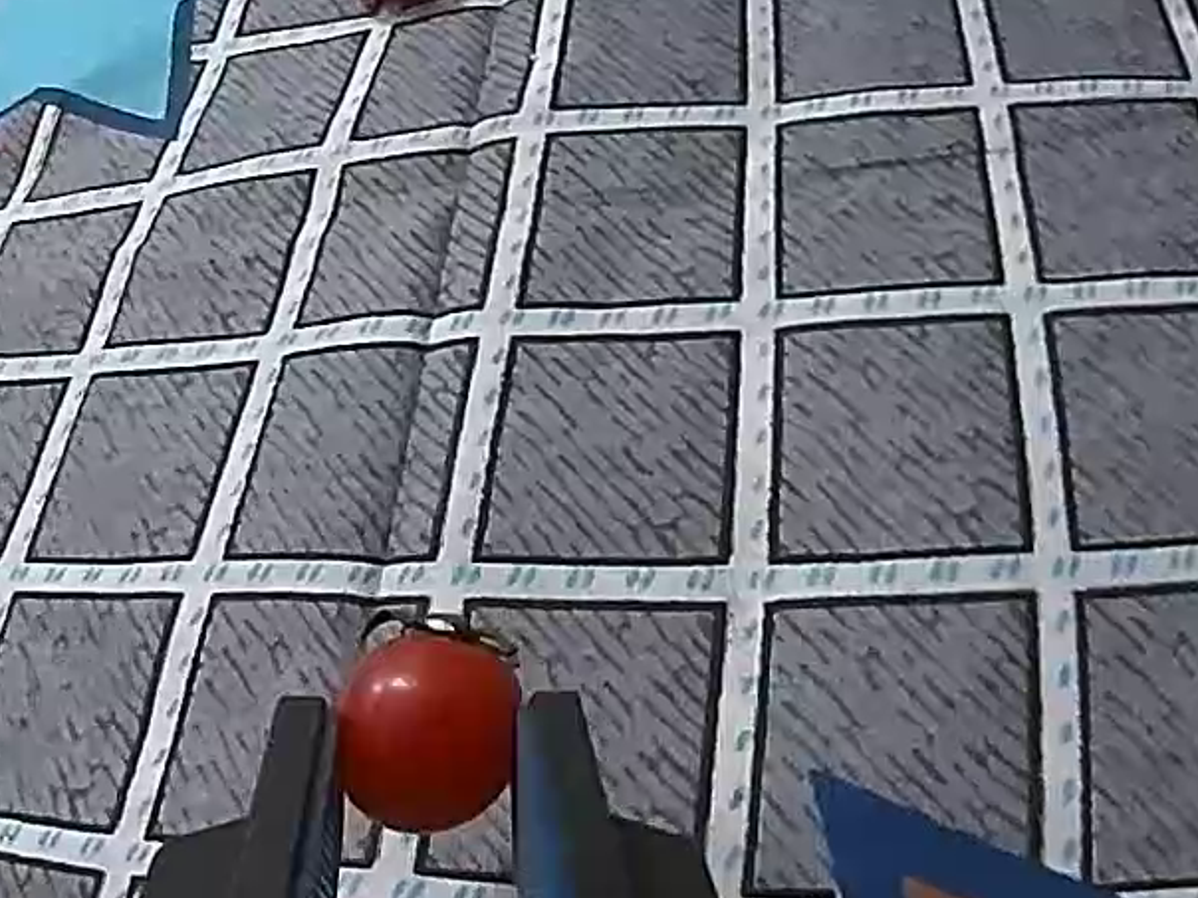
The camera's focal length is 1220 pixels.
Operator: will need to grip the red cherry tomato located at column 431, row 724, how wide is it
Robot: 0.7 in.
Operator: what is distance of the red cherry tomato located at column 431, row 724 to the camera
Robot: 4.4 in.
